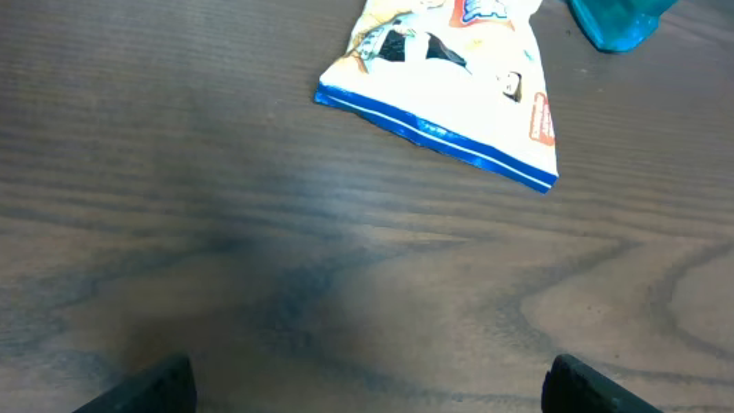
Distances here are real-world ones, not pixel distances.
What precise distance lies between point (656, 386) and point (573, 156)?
13.4 cm

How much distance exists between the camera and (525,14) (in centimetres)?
26.9

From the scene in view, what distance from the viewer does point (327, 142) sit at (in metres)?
0.227

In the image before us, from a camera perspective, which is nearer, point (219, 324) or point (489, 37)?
point (219, 324)

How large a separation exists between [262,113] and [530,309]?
0.542 feet

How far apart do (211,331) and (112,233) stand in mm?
57

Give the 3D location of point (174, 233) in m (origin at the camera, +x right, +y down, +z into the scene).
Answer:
(-0.081, 0.011, 0.187)

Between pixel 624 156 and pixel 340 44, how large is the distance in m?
0.192

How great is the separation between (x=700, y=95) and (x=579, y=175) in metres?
0.159

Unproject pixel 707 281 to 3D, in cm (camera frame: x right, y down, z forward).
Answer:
(20.2, 4.5, 26.2)

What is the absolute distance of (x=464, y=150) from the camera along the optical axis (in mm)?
238

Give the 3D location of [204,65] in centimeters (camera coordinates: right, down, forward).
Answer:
(-8.1, -7.1, 22.5)

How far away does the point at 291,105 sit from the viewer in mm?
230

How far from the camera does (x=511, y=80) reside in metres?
0.237

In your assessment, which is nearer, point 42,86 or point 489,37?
point 42,86

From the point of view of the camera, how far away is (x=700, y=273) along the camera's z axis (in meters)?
0.263

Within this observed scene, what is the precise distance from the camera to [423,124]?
0.757 feet

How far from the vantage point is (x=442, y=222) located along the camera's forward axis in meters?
0.227

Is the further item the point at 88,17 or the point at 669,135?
the point at 669,135

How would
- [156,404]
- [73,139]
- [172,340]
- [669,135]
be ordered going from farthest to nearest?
[669,135], [73,139], [172,340], [156,404]

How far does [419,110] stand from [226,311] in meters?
0.132

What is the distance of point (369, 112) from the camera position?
231 millimetres

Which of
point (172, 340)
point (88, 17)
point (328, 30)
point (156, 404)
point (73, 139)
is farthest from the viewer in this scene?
point (328, 30)
